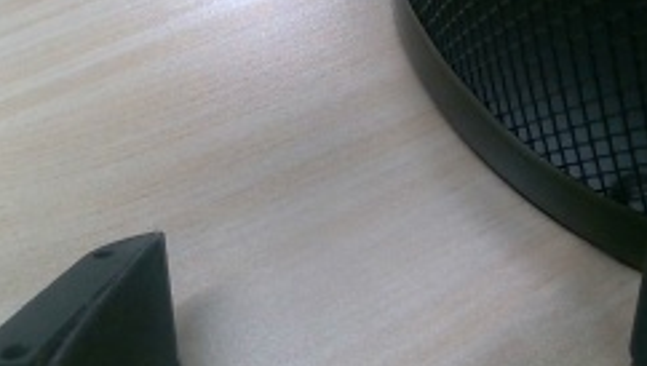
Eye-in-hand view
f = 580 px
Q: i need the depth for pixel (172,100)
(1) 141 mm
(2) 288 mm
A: 1
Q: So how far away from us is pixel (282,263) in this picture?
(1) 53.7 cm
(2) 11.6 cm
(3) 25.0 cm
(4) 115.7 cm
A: 2
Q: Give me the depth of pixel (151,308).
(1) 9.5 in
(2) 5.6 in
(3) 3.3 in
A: 3
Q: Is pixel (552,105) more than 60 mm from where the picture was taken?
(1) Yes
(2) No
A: 1
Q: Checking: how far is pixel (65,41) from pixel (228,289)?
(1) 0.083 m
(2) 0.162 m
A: 1
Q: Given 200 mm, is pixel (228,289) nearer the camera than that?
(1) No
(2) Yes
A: 2
